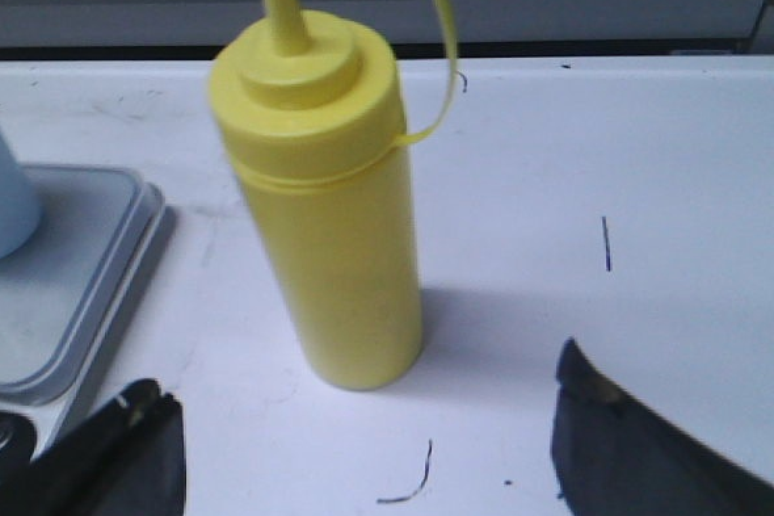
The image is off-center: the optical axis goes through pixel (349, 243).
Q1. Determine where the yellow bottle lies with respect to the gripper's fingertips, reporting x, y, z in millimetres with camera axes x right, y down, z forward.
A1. (-16, -75, 68)

